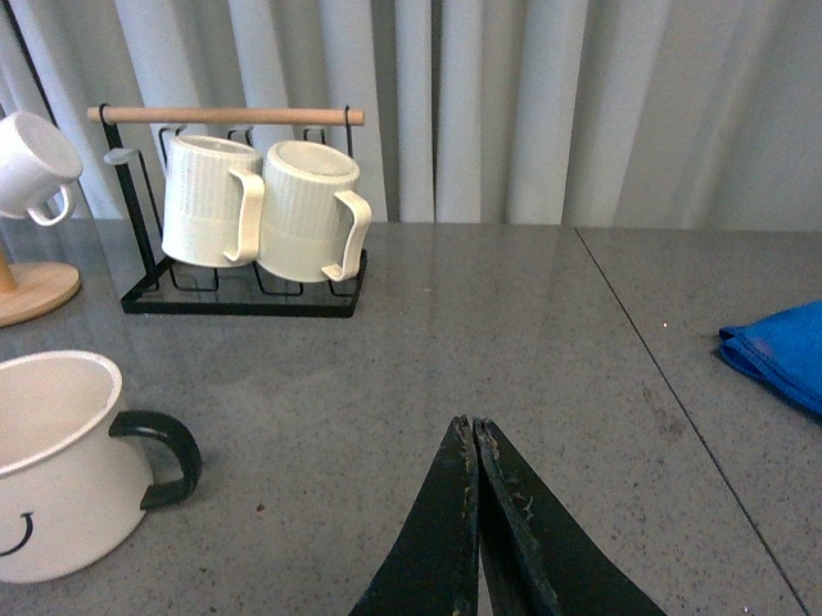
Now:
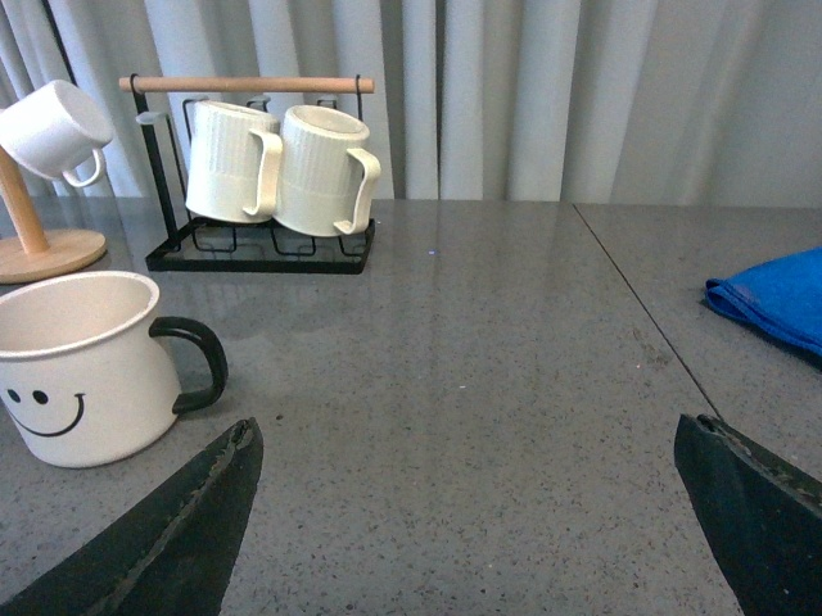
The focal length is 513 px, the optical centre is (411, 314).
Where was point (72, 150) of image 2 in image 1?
[37, 188]
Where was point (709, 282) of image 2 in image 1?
[723, 332]
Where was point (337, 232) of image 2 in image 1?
[325, 278]
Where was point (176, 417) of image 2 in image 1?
[145, 513]
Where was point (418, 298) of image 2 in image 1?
[412, 349]
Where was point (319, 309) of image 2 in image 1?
[306, 364]
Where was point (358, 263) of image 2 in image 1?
[349, 306]
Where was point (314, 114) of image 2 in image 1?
[298, 153]
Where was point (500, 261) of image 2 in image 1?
[499, 300]
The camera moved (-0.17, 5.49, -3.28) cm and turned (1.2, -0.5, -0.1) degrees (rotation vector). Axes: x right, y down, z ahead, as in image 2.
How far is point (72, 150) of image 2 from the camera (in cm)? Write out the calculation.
In image 1: (37, 188)
Lens distortion: small
Corrected for the turn = (37, 188) rotated by (-1.2, 0.5, 0.1) degrees = (46, 199)
Parallax in y = 199 - 150 = 49 px
Pixels from centre = 199 - 314 = -115 px
Depth = (focal length * move down - pixels from centre * move ahead) / parallax = (513 * 5.49 - (-115) * (-3.28)) / 49 = (2816.37 - 377.2) / 49 = 2439.17 / 49 = 49.8 cm
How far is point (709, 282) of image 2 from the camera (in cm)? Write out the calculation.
In image 1: (723, 332)
Lens distortion: small
Corrected for the turn = (723, 332) rotated by (-1.2, 0.5, 0.1) degrees = (729, 343)
Parallax in y = 343 - 282 = 61 px
Pixels from centre = 343 - 314 = 29 px
Depth = (focal length * move down - pixels from centre * move ahead) / parallax = (513 * 5.49 - 29 * (-3.28)) / 61 = (2816.37 - (-95.12)) / 61 = 2911.49 / 61 = 47.7 cm
